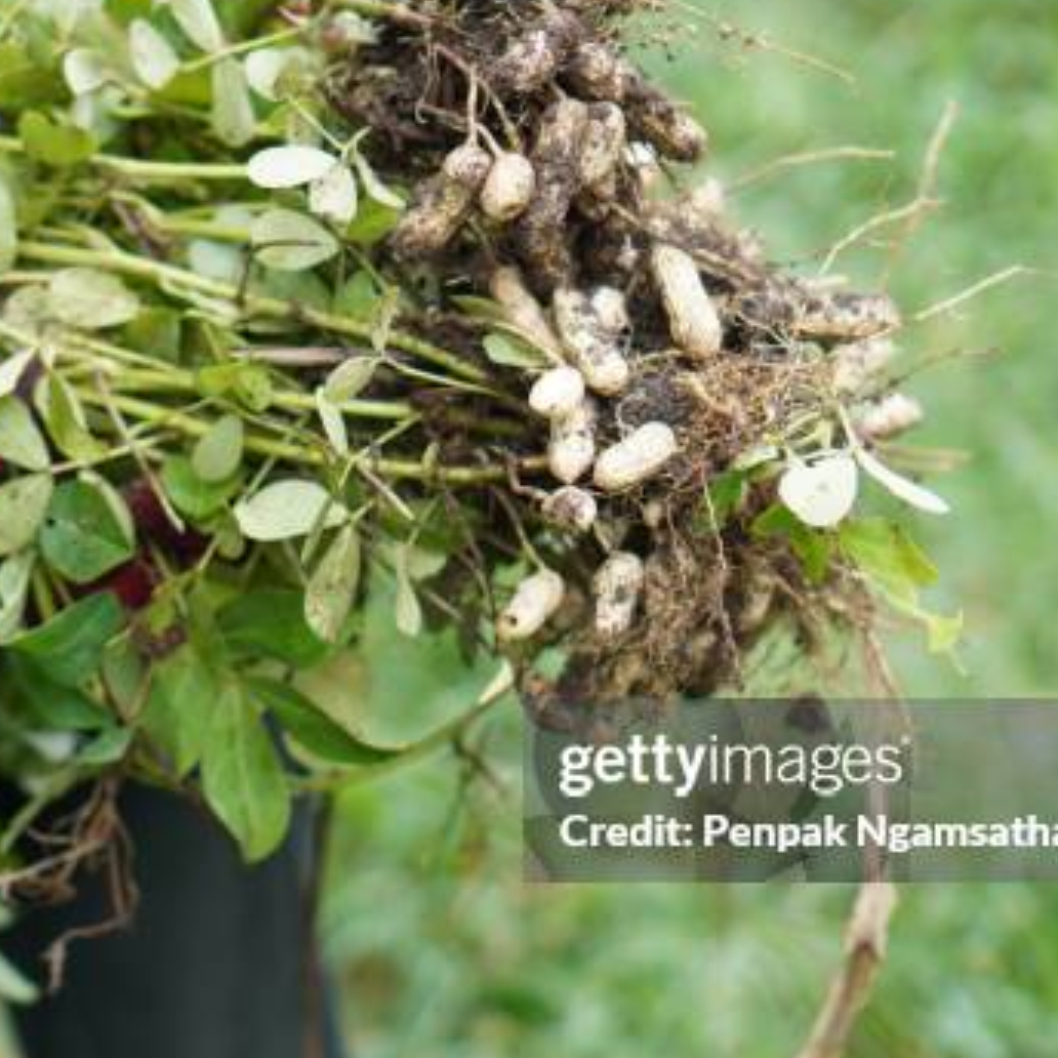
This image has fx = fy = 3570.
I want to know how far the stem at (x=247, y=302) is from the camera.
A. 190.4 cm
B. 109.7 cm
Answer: B.
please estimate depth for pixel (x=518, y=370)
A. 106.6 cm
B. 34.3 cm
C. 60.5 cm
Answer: A.
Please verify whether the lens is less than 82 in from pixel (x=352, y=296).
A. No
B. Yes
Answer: B.
